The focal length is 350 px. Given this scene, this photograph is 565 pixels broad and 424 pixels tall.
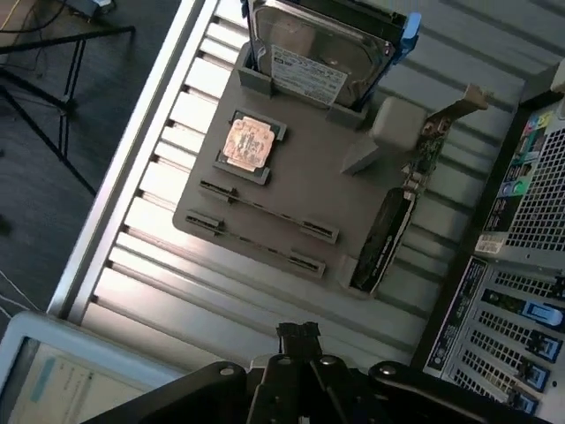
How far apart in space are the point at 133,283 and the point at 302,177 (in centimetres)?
20.5

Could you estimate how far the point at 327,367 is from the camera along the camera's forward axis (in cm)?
10.4

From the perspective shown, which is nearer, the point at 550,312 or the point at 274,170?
the point at 550,312

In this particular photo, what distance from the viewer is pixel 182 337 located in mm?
358

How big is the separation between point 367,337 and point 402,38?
28.1cm

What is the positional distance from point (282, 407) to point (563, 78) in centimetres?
37.1

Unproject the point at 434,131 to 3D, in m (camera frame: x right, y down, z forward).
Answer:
(0.127, -0.071, 0.287)

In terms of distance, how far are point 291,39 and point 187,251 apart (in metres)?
0.224

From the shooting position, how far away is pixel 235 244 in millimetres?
356

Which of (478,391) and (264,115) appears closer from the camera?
(478,391)

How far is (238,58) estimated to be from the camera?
1.166ft

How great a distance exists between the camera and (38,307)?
118.5 centimetres

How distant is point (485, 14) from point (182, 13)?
0.323 meters

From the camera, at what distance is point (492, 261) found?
332mm

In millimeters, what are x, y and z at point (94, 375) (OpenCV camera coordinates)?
(-177, 150, 324)

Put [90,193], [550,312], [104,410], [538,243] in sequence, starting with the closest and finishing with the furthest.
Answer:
[550,312]
[538,243]
[104,410]
[90,193]

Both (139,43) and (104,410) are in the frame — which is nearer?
(104,410)

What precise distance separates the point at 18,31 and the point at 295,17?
1403mm

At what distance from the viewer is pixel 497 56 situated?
369 millimetres

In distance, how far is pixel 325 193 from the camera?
354 mm

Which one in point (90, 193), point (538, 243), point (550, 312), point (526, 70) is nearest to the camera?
point (550, 312)

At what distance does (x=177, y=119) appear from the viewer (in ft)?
1.183

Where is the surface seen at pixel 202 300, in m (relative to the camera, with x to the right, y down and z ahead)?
(-0.082, 0.087, 0.359)
